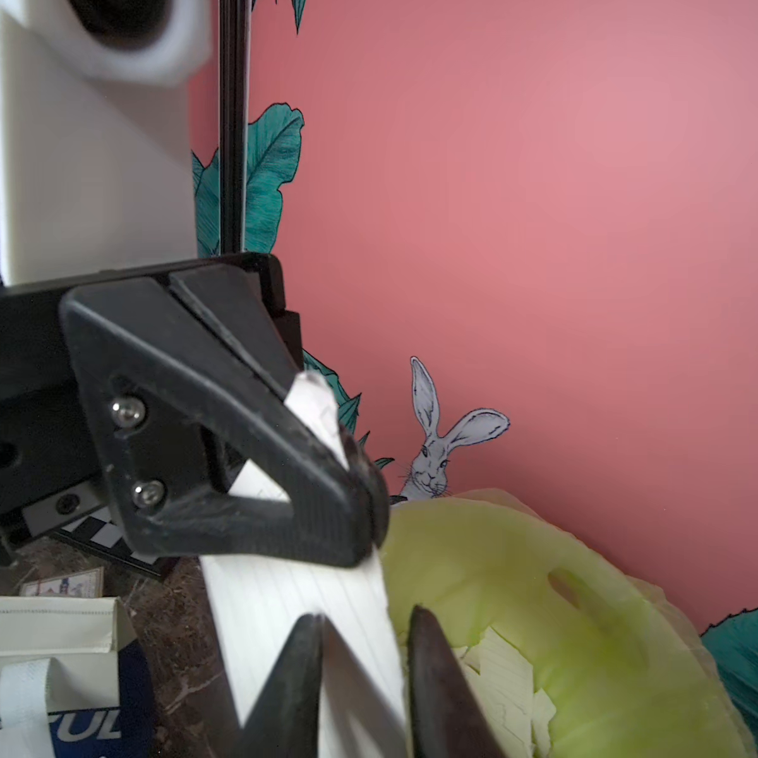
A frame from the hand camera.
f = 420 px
Figure out the distance from the fingertips to the spot at <545, 591>. I need it in inches. Reply in plain English. About 13.7 inches.
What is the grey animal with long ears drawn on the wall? It is a rabbit.
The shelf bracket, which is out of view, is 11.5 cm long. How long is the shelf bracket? 11.5 cm
How far forward until the jaws are level with the spot at <283, 610>, in inches? Reply in plain English. Looks like 0.3 inches.
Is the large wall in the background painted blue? No, the wall is pink.
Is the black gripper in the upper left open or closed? Closed on white paper
How far should the hand move laterally to line up with the spot at <283, 610>, in inches? Reply in plain English. 0.7 inches to the left or so.
